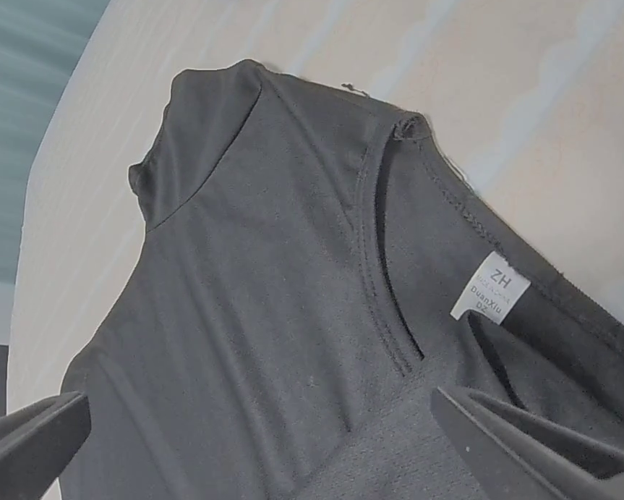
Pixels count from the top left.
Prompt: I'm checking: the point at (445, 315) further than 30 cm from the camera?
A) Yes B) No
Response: B

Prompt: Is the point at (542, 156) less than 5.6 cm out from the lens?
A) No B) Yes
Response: A

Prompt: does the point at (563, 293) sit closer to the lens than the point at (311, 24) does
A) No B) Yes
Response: B

